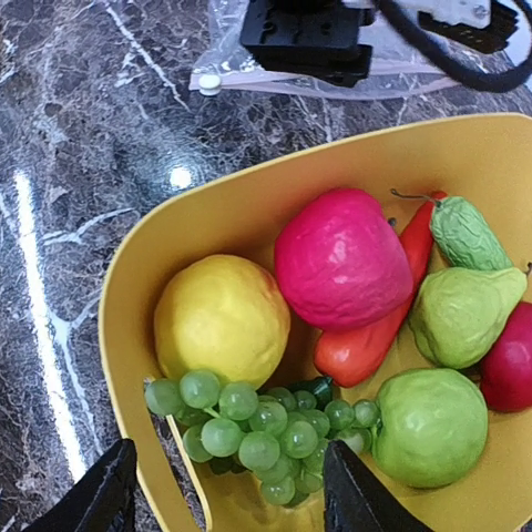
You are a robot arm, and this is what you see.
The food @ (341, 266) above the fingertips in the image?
yes

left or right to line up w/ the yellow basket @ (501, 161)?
right

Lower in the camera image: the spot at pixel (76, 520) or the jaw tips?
the spot at pixel (76, 520)

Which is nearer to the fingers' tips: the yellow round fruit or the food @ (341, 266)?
the yellow round fruit

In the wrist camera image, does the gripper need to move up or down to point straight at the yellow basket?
up

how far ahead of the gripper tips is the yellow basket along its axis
16.9 cm

